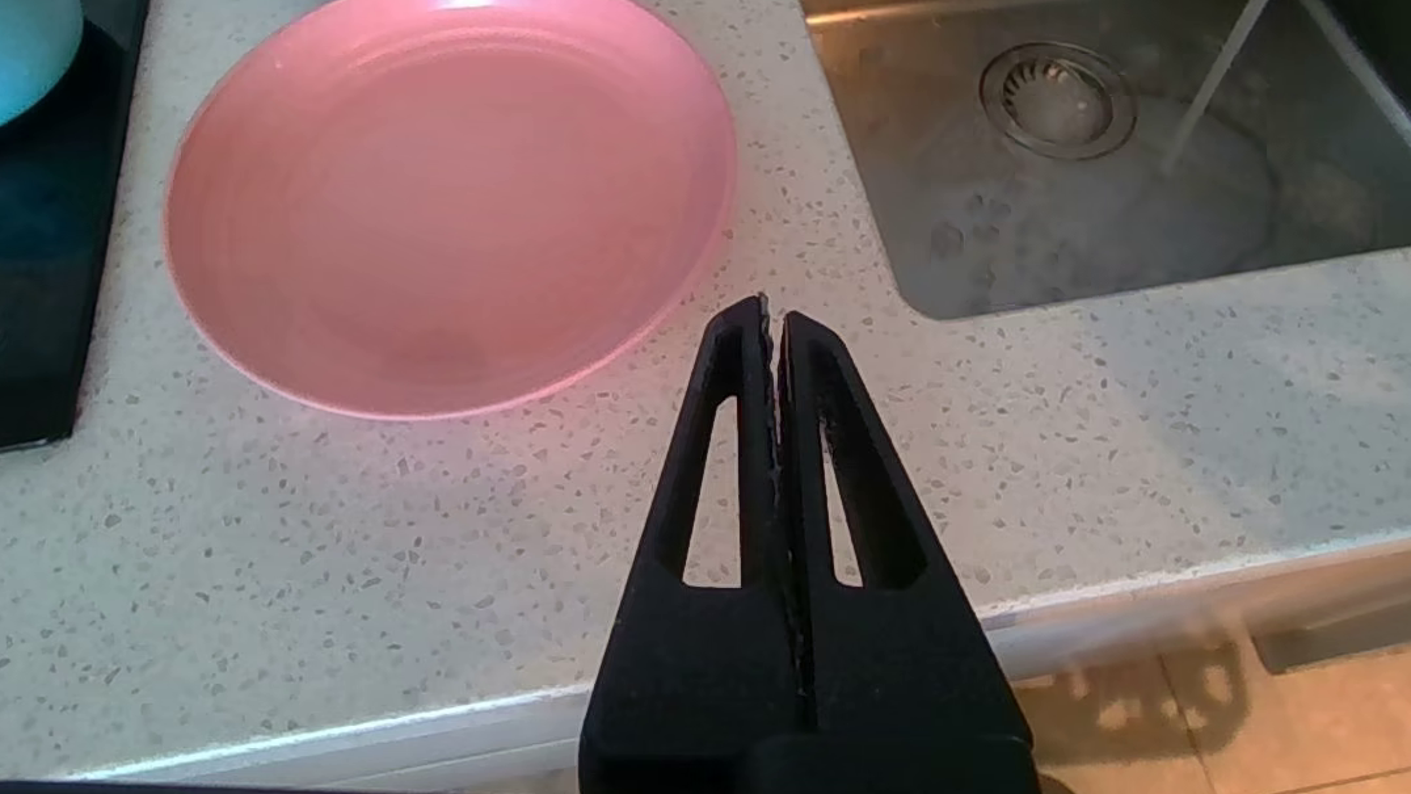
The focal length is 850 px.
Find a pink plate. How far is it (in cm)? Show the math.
Location: (449, 196)
Opposite edges: (168, 193), (732, 193)
Span in pixels = 732 − 168 = 564 px
Physical span ≈ 20.8 cm
Distance from the camera = focal length × physical span / span in pixels = 850 × 20.8 / 564 = 31.3 cm
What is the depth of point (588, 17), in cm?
34.9
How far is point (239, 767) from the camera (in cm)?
25.3
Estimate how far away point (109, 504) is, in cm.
28.2
